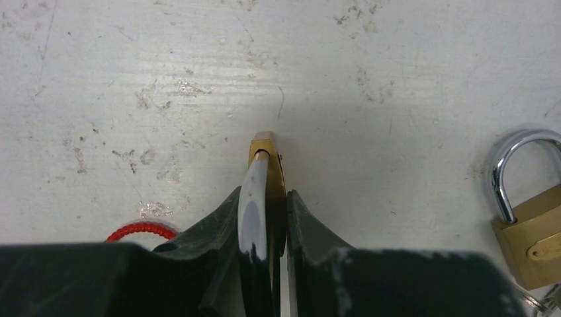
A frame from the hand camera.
[INFO] pixel [51, 231] distance to camera: 17.1 centimetres
[INFO] measured depth of pixel [546, 302]: 20.5 centimetres
[INFO] camera-to-pixel [326, 60] distance: 16.5 centimetres
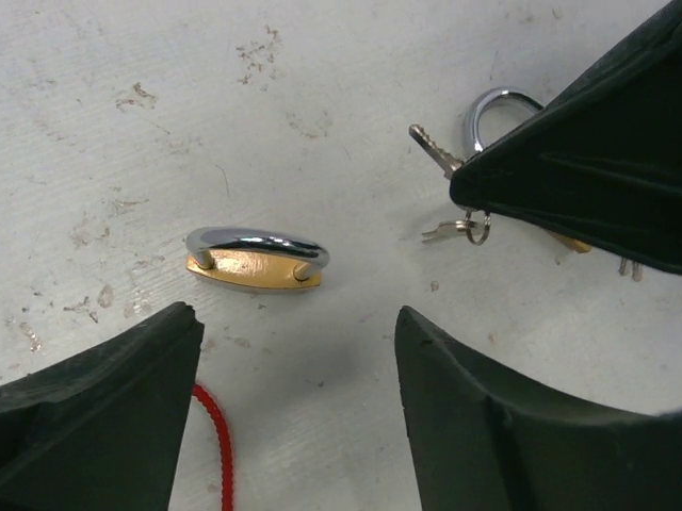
[INFO] pixel [396, 454] distance to camera: 23.8 centimetres
[INFO] measured depth of pixel [658, 103]: 13.1 centimetres
[INFO] camera-to-pixel [215, 394] distance: 22.3 centimetres
